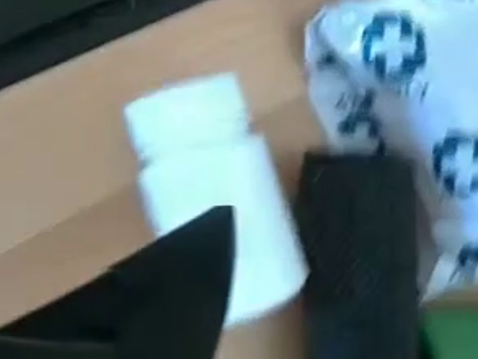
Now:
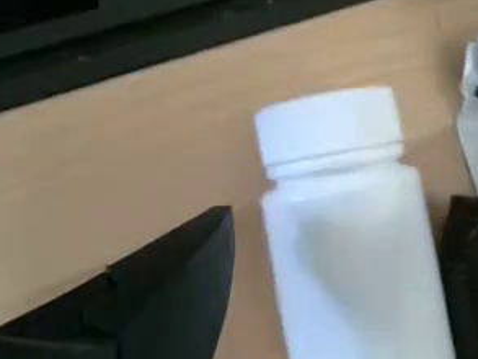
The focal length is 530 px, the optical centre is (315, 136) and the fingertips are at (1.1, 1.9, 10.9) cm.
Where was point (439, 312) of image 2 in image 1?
[290, 241]
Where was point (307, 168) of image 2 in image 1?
[170, 148]
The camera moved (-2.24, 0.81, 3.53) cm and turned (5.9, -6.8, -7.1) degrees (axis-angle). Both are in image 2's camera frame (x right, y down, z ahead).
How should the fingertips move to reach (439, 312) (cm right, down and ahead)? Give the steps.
Same point in image 1: (290, 241)
Lens distortion: small
With the camera's turn undone = (290, 241) rotated by (-5.9, 6.8, 7.1) degrees = (336, 299)
Shift in x = 336 - 439 = -103 px
Pixels from centre = 336 - 315 = 21 px
Depth = (focal length * move right - pixels from centre * move ahead) / shift = (530 * (-2.24) - 21 * 3.53) / (-103) = (-1187.2 - 74.13) / (-103) = -1261.33 / (-103) = 12.2 cm
Right of the camera = (x - centre x) * depth / focal length = (439 - 315) * 12.2 / 530 = 2.9 cm
Down from the camera = (y - centre y) * depth / focal length = (312 - 136) * 12.2 / 530 = 4.1 cm
Offset = (right, down, depth) - fingertips = (2.9, 4.1, 12.2) - (1.1, 1.9, 10.9) = (1.8, 2.2, 1.3) cm
Between the fingers? no
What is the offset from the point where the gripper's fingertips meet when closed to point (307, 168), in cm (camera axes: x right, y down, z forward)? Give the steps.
Same point in image 1: (170, 148)
Lens distortion: small
With the camera's turn undone = (170, 148) rotated by (-5.9, 6.8, 7.1) degrees = (231, 188)
Shift in x = 231 - 307 = -76 px
Pixels from centre = 231 - 315 = -84 px
Depth = (focal length * move right - pixels from centre * move ahead) / shift = (530 * (-2.24) - (-84) * 3.53) / (-76) = (-1187.2 - (-296.52)) / (-76) = -890.68 / (-76) = 11.7 cm
Right of the camera = (x - centre x) * depth / focal length = (307 - 315) * 11.7 / 530 = -0.2 cm
Down from the camera = (y - centre y) * depth / focal length = (168 - 136) * 11.7 / 530 = 0.7 cm
Offset = (right, down, depth) - fingertips = (-0.2, 0.7, 11.7) - (1.1, 1.9, 10.9) = (-1.3, -1.2, 0.8) cm
Between the fingers? maybe
